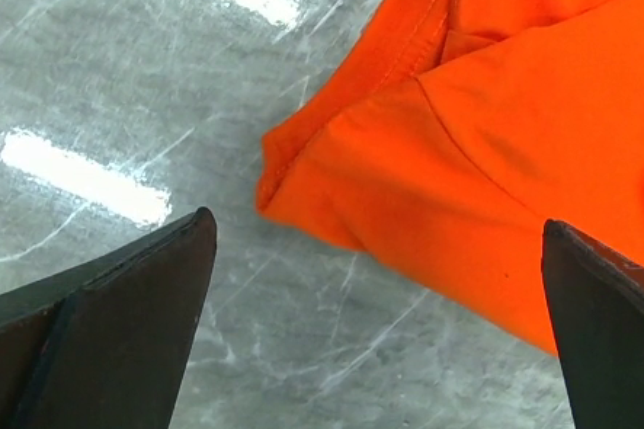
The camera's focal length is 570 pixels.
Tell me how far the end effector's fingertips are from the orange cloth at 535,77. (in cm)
12.7
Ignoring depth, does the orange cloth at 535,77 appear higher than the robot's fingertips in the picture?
yes
